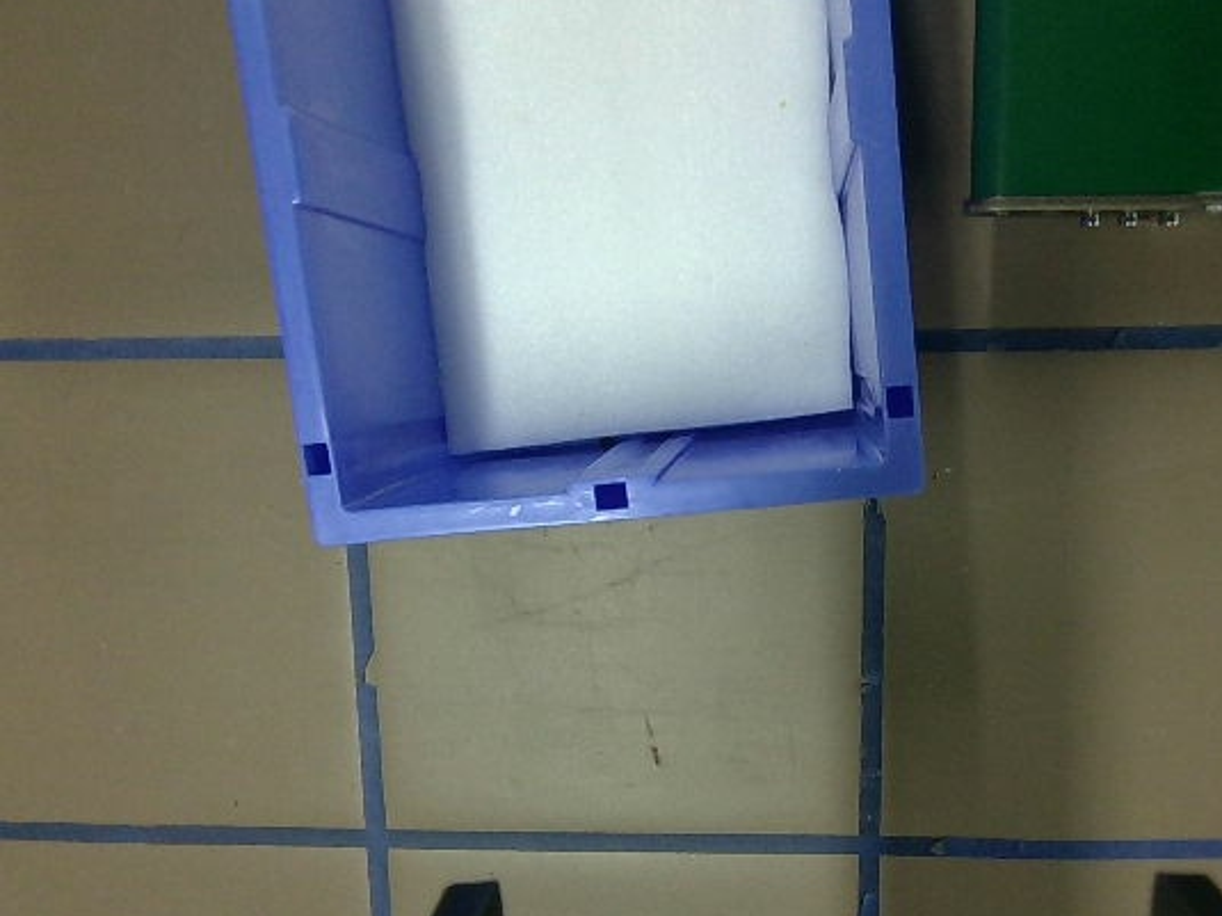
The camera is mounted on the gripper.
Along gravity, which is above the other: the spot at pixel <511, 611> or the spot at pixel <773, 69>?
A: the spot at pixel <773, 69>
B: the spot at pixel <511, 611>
A
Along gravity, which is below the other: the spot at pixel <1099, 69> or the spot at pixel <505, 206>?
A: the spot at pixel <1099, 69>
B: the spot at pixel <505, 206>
B
